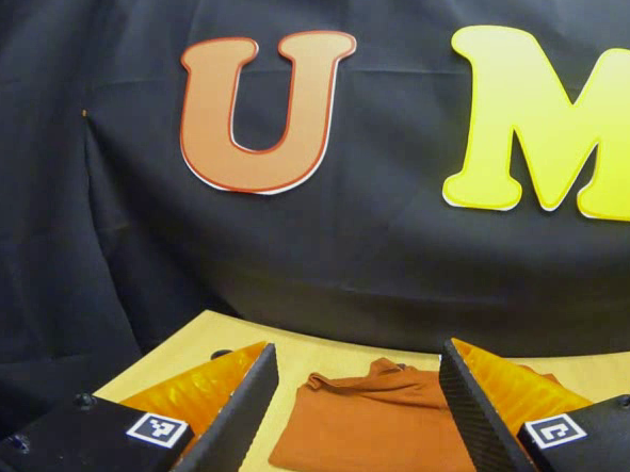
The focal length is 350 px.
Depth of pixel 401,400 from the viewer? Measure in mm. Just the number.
426
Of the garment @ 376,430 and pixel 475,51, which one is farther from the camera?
garment @ 376,430
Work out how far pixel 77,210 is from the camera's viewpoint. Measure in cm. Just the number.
55.2
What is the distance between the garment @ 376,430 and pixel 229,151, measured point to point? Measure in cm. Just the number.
48.2
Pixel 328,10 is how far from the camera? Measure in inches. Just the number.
14.1
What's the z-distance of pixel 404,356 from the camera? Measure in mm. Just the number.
512
